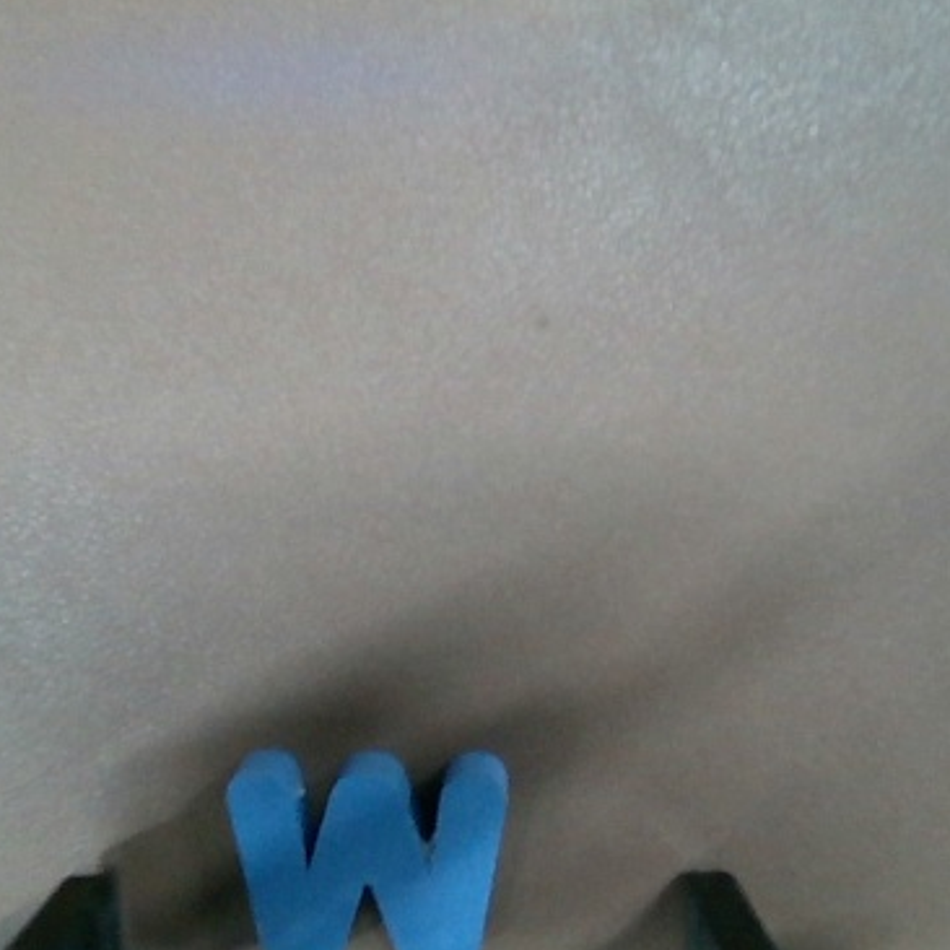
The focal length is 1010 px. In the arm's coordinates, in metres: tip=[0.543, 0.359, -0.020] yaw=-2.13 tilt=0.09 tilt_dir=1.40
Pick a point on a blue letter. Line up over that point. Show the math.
Blue letter: pixel (429, 883)
Going straight down, the gripper lands at: (401, 888)
Error right in the picture ≈ 0.007 m
Error up in the picture ≈ 0.015 m
Picture right, in the arm's axes = (cos(yaw), sin(yaw)) = (cos(-2.13), sin(-2.13)) = (-0.531, -0.848)
Picture up, in the arm's axes = (-sin(yaw), cos(yaw)) = (0.848, -0.531)
Move = error right × picture right + error up × picture up = 0.007 × (-0.531, -0.848) + 0.015 × (0.848, -0.531) = (0.009, -0.014) m
Target = tip + move = (0.543, 0.359) + (0.009, -0.014) = (0.552, 0.345) m
Length of the move = √(0.009² + (-0.014)²) = 0.017 m
Lined up before moving (within 0.02 m)? 0.017 < 0.02, so yes
